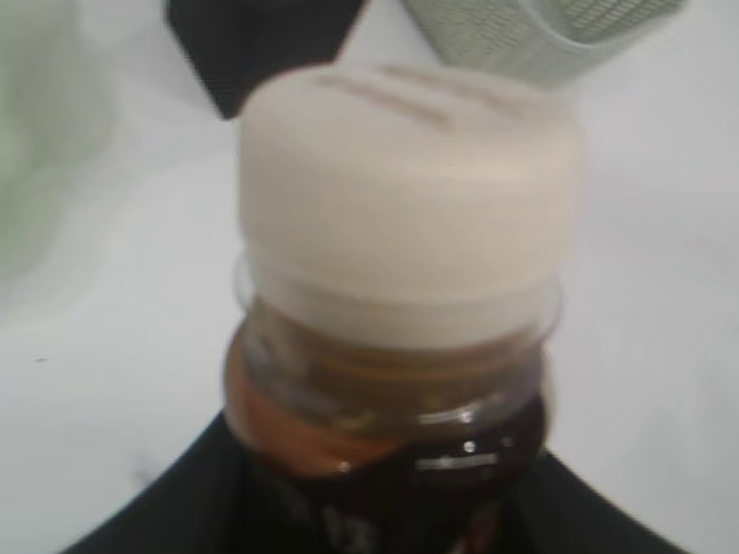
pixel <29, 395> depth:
11.4 inches
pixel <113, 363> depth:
12.1 inches
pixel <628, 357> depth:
16.9 inches
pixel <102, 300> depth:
12.3 inches
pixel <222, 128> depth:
14.3 inches
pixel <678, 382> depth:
17.3 inches
